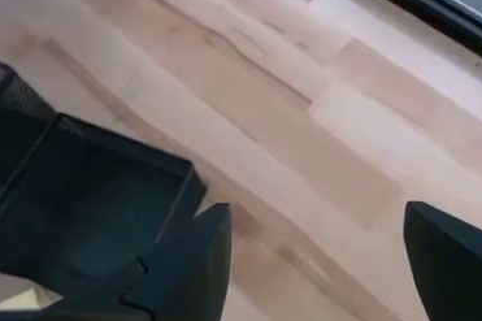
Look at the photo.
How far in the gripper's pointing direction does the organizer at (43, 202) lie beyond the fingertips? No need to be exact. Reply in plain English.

It's 0.17 m.

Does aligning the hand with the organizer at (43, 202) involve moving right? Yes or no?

no

